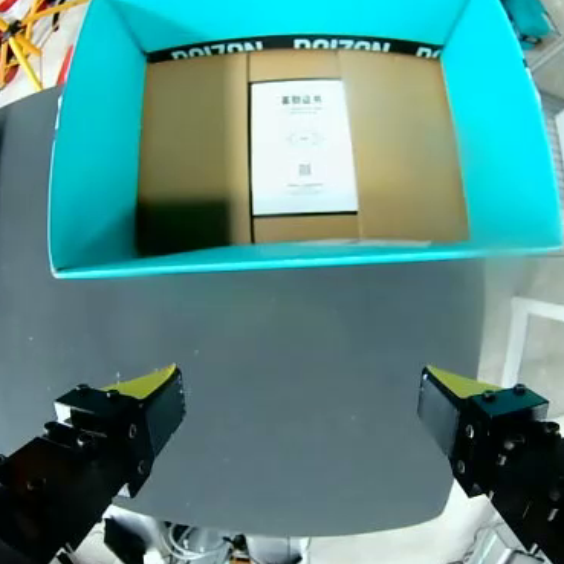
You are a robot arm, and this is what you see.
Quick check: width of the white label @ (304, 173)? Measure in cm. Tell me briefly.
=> 11.2 cm wide.
